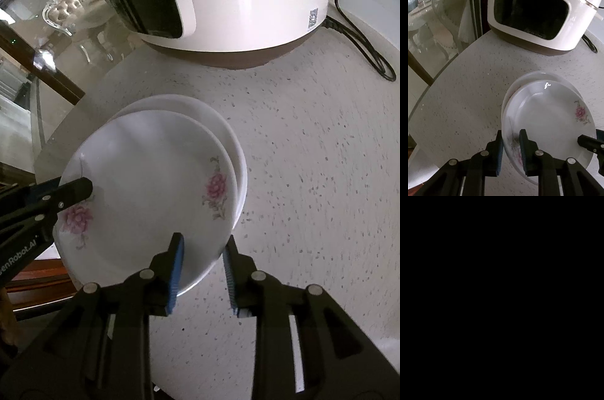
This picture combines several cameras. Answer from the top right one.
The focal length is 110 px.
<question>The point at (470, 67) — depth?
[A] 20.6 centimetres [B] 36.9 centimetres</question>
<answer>[A] 20.6 centimetres</answer>
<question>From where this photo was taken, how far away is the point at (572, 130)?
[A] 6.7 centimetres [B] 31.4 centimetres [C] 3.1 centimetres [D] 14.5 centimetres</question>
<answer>[D] 14.5 centimetres</answer>
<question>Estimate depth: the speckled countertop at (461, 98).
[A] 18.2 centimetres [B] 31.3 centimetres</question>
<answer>[A] 18.2 centimetres</answer>
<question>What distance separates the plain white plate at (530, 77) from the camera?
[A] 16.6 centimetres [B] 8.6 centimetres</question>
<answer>[A] 16.6 centimetres</answer>
